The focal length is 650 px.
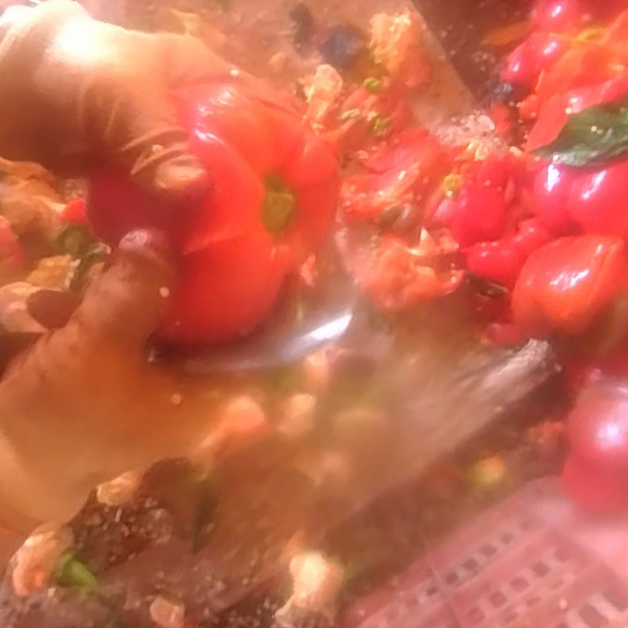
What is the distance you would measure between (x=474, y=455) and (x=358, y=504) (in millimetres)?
98

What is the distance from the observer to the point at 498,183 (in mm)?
515

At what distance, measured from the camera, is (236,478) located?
52.9cm

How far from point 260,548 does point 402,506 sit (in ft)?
0.363

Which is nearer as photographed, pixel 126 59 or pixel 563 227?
pixel 126 59

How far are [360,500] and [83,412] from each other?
1.000 feet

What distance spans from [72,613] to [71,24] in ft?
1.398

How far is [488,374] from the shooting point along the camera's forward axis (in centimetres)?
51.9

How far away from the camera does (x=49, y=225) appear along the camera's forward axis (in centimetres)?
50.9

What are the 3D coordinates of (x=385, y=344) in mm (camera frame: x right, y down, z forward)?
(57, 24, 508)

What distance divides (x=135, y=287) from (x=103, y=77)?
3.28 inches

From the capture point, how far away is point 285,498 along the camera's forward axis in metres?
0.525

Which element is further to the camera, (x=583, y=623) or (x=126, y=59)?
(x=583, y=623)

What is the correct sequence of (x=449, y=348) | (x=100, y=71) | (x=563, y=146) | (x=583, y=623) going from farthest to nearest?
(x=449, y=348) → (x=563, y=146) → (x=583, y=623) → (x=100, y=71)

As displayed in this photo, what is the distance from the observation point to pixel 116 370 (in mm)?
262

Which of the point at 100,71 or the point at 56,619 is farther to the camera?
the point at 56,619

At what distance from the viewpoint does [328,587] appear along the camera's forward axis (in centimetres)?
50.7

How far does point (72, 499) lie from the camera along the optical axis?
276 millimetres

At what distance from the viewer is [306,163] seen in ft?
0.915

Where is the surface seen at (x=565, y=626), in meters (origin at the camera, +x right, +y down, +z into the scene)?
(0.126, 0.155, 0.329)

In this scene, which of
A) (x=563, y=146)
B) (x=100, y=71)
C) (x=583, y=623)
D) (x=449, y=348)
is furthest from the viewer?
(x=449, y=348)

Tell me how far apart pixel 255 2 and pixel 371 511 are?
1.426 feet

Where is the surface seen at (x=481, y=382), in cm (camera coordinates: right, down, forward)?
(13.5, 5.5, 51.7)
